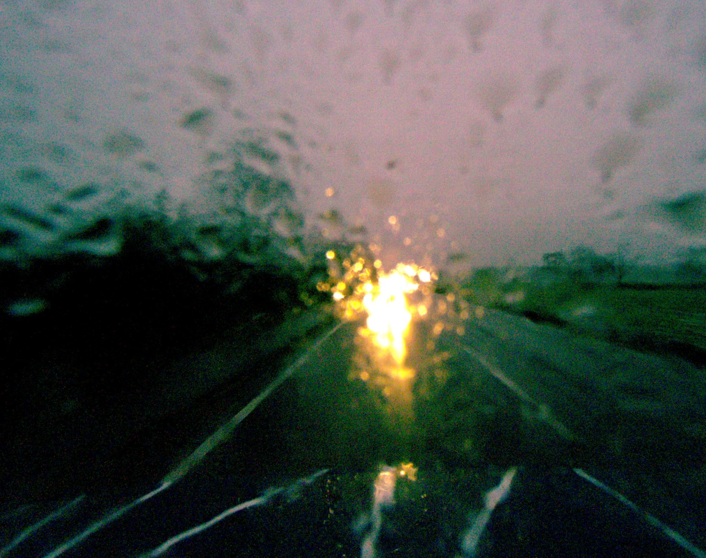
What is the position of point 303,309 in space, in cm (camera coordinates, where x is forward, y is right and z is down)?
(2403, -311, 197)

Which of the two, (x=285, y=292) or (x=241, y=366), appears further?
(x=285, y=292)

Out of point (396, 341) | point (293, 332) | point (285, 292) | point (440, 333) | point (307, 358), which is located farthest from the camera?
point (285, 292)

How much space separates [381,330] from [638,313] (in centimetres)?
2517

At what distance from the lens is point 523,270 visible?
244cm

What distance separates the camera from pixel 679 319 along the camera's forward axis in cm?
2173

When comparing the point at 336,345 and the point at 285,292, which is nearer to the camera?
the point at 336,345

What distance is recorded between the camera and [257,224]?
30.3m

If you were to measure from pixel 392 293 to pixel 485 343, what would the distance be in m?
22.5

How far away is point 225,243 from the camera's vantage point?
89.7 ft

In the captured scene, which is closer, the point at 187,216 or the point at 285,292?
the point at 285,292

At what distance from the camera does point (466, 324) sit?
509 inches

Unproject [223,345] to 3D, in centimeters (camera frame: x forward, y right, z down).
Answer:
(1146, -383, 200)

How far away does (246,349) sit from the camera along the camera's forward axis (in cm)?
1080

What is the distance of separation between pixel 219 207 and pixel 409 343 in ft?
69.1

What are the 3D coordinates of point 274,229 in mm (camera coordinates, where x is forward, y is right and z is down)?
(29767, -6058, -3860)

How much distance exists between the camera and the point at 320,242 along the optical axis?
60.9 m

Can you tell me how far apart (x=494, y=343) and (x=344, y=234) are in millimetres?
51684

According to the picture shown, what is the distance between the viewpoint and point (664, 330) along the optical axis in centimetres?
1701

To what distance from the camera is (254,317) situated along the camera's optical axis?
18084 millimetres

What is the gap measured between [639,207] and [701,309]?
38303 millimetres

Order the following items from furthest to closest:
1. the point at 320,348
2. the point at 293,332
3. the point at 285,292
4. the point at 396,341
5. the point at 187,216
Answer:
the point at 187,216
the point at 285,292
the point at 293,332
the point at 396,341
the point at 320,348

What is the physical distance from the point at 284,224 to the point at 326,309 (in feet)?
31.5
